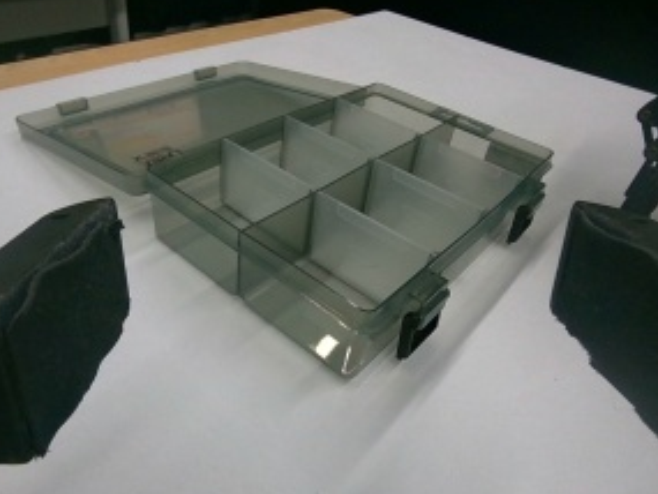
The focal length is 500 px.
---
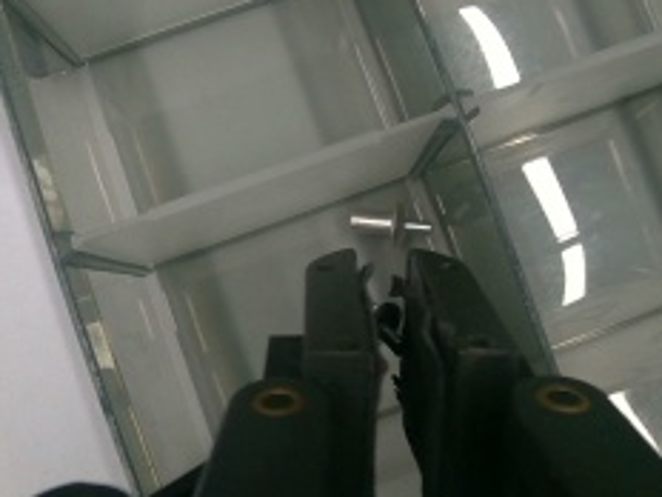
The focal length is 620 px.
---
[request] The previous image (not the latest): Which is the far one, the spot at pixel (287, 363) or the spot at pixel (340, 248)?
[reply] spot at pixel (340, 248)
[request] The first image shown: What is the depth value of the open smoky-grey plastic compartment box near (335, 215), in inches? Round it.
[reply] 9
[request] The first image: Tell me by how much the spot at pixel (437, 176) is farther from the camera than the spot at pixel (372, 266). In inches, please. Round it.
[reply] 3
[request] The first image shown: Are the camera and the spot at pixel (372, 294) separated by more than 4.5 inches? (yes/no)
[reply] yes
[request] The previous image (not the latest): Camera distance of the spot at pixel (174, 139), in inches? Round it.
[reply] 13
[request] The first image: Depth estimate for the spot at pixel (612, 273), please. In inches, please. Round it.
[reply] 3
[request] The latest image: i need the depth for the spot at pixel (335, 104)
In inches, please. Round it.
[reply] 5
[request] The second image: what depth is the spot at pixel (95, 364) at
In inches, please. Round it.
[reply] 4
